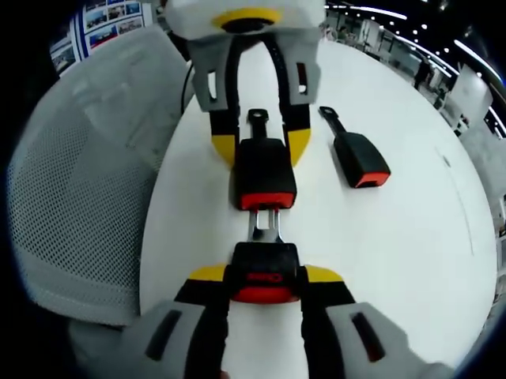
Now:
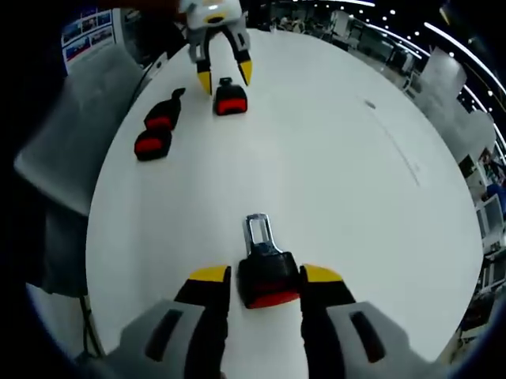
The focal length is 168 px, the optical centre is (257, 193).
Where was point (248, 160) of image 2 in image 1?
[389, 271]
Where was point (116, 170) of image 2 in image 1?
[175, 266]
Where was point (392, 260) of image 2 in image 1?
out of view
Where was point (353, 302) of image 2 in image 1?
on the gripper
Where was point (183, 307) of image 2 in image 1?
on the gripper
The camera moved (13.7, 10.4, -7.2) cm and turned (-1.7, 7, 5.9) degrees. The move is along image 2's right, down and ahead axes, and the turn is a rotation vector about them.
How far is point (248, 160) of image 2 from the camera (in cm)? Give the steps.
Same point in image 1: (389, 271)
Lens distortion: too large to triangulate
Estimated depth ≈ 20.7 cm
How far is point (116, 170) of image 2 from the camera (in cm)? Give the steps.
Same point in image 1: (175, 266)
Lens distortion: too large to triangulate
Estimated depth ≈ 18.9 cm
